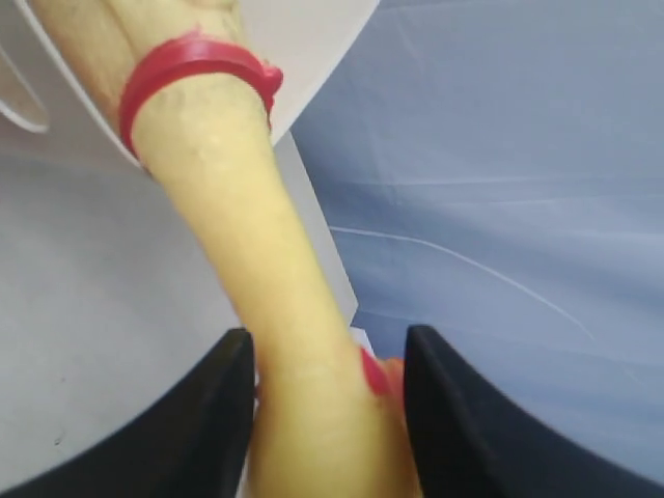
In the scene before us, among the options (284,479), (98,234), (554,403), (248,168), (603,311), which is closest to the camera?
(284,479)

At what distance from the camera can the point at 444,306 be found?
815 mm

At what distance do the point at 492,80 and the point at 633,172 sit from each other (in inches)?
6.82

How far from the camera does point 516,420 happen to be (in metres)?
0.078

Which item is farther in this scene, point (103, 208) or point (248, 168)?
point (103, 208)

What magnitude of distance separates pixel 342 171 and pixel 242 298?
583 millimetres

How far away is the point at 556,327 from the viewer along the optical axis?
2.428 feet

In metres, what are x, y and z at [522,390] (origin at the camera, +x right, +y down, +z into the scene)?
(0.321, 0.275, 0.863)

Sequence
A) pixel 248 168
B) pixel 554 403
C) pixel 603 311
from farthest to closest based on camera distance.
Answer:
pixel 554 403 > pixel 603 311 > pixel 248 168

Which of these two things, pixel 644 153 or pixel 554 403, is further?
pixel 554 403

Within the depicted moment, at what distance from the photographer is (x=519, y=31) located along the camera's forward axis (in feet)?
1.532

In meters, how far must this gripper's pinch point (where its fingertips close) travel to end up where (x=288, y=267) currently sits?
0.024

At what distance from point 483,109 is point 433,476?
1.630ft

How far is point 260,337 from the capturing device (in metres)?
0.117

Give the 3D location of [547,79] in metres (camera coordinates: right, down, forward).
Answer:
(0.206, -0.140, 0.489)

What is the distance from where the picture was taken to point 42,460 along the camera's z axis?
0.300 meters

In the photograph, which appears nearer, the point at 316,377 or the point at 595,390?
the point at 316,377

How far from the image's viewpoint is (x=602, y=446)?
0.899 m

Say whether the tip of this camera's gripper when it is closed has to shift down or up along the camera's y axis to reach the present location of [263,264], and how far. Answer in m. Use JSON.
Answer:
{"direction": "up", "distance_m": 0.023}

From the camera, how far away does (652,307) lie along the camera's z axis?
64.3 cm

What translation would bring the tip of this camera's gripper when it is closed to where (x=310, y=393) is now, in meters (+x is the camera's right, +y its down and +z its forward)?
(-0.004, 0.003, -0.014)

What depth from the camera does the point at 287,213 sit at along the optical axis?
0.438ft

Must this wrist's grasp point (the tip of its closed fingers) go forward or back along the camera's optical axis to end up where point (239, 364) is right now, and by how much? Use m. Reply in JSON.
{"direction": "back", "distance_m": 0.021}

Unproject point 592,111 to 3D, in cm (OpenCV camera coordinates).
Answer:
(25.2, -11.0, 49.5)

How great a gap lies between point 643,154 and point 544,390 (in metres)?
0.476

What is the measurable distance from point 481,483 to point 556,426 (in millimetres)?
976

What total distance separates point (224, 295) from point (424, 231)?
35.9 cm
